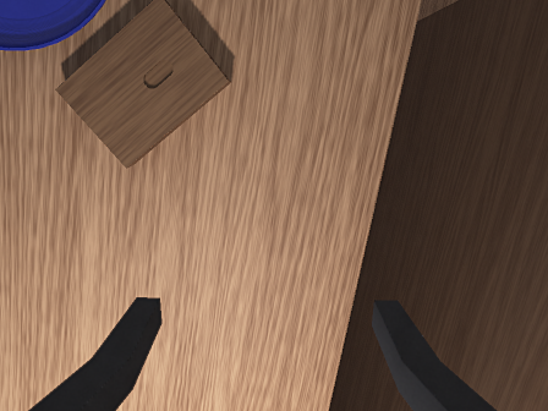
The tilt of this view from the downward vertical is 15°.
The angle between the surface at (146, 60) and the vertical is 89°.
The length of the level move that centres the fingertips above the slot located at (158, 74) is 0.14 metres.
